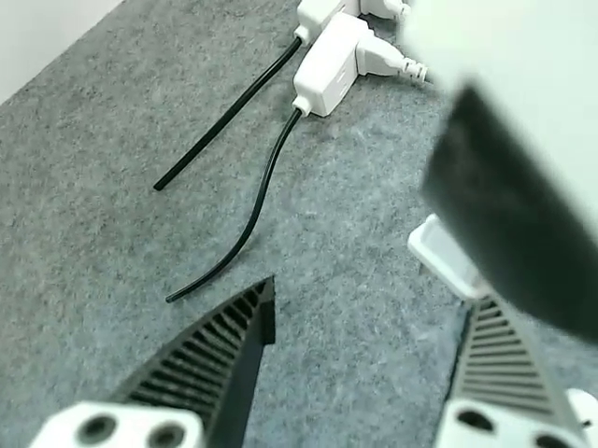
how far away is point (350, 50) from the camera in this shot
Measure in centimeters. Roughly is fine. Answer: approximately 21 centimeters
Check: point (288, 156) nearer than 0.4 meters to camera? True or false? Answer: true
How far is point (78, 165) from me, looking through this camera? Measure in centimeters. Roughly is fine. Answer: approximately 29 centimeters
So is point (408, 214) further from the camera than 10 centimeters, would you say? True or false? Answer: true
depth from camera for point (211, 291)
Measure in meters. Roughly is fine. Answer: approximately 0.22 meters
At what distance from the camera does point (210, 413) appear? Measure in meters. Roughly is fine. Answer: approximately 0.08 meters
